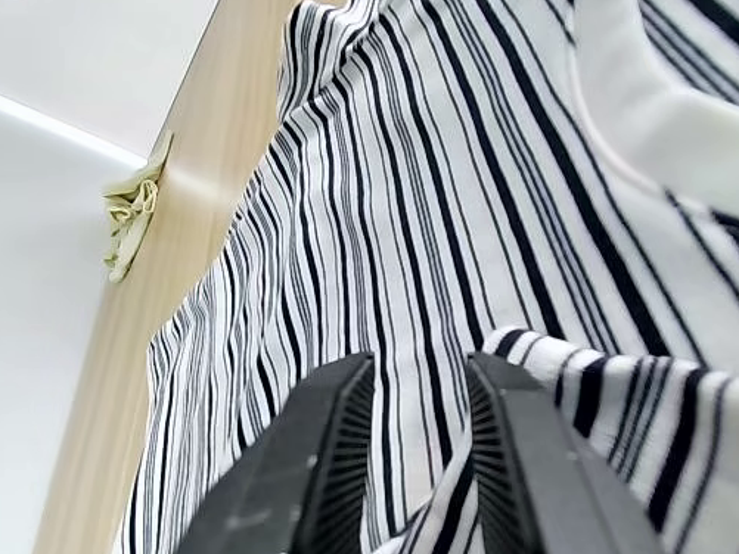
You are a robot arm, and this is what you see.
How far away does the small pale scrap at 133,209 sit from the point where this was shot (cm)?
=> Its depth is about 72 cm.
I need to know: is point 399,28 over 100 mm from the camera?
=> yep
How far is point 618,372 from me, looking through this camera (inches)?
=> It's 4 in away.
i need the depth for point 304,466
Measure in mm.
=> Somewhere near 59 mm.
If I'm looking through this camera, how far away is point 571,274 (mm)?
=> Somewhere near 112 mm.
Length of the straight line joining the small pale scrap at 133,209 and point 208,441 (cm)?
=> I'd say 55 cm.
